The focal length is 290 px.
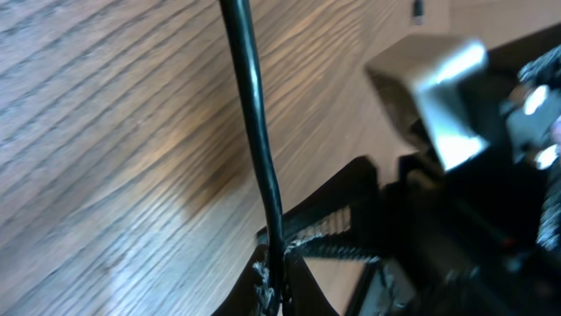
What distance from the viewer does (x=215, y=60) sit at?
0.541 feet

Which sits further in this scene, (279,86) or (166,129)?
(279,86)

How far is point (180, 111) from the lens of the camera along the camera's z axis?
15.2 cm

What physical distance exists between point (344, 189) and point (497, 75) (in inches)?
3.44

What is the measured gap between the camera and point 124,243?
137 mm

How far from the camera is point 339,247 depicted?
0.165 m

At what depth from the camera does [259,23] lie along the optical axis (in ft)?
0.624

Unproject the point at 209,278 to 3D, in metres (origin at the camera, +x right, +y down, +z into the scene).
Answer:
(-0.046, 0.078, 0.185)

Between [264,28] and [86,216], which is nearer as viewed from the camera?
[86,216]

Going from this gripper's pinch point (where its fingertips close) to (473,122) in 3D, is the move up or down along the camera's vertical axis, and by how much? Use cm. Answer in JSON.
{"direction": "up", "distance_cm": 4.5}

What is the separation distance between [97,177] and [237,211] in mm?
94

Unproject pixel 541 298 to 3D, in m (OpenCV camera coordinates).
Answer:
(0.077, 0.041, 0.084)

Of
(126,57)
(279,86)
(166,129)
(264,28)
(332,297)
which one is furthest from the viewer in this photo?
(332,297)

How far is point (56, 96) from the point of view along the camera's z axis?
108 mm

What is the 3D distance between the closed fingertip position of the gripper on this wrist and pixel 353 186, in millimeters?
71

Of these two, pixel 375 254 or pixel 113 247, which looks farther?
pixel 375 254

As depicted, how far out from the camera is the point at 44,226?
111 millimetres

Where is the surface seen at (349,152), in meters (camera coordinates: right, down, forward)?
(0.079, -0.008, 0.332)

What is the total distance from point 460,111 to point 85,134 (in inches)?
5.48

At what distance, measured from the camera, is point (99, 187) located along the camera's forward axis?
125 millimetres

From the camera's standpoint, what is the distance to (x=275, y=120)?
0.713 ft

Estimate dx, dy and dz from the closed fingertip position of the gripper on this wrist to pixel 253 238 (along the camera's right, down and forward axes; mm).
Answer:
(-20, 26, 120)

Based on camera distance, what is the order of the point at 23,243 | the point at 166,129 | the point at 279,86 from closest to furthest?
the point at 23,243
the point at 166,129
the point at 279,86

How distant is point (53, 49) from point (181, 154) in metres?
0.070

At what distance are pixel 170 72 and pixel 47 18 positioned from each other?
51mm

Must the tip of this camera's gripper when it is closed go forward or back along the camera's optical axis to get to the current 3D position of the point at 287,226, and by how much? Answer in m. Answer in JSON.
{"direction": "forward", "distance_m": 0.059}

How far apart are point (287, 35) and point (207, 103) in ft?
0.302
